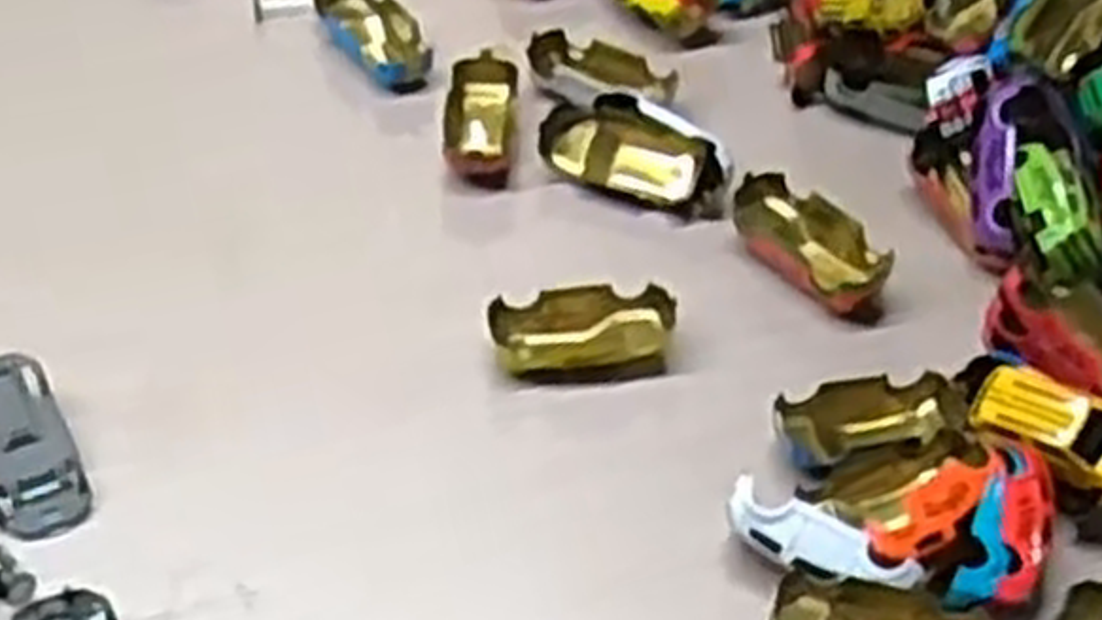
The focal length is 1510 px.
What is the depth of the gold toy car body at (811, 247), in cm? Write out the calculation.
Endpoints: (732, 191), (883, 298)
True size ≈ 6.8 cm
Apparent size = √((883 - 732)² + (298 - 191)²) = 185 px
Depth = focal length × true size / apparent size = 1510 × 6.8 / 185 = 55.5 cm
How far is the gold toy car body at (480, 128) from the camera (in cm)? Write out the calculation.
Endpoints: (482, 50), (479, 188)
True size ≈ 5.5 cm
Apparent size = √((482 - 479)² + (188 - 50)²) = 138 px
Depth = focal length × true size / apparent size = 1510 × 5.5 / 138 = 60.2 cm
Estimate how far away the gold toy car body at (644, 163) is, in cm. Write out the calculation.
Endpoints: (541, 121), (726, 184)
True size ≈ 7.6 cm
Apparent size = √((726 - 541)² + (184 - 121)²) = 195 px
Depth = focal length × true size / apparent size = 1510 × 7.6 / 195 = 58.9 cm
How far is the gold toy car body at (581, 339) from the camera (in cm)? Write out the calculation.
Endpoints: (489, 338), (677, 325)
True size ≈ 6.6 cm
Apparent size = √((677 - 489)² + (338 - 325)²) = 188 px
Depth = focal length × true size / apparent size = 1510 × 6.6 / 188 = 53.0 cm
